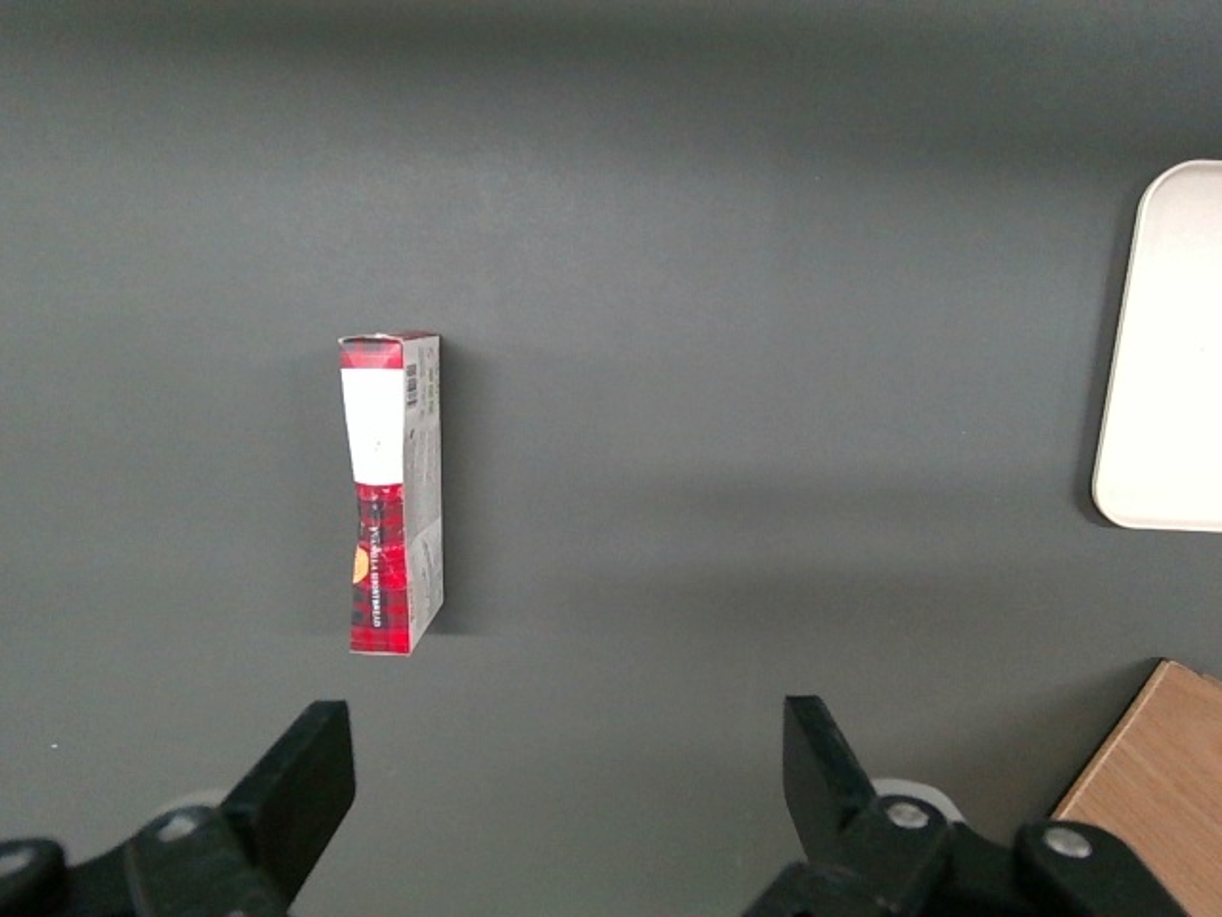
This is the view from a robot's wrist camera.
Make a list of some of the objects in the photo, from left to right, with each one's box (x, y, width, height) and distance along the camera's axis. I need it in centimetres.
red and white box: [340, 332, 103, 323], 43.5 cm
brown wooden block: [1054, 661, 168, 256], 55.0 cm
white tray: [1094, 160, 128, 371], 54.7 cm

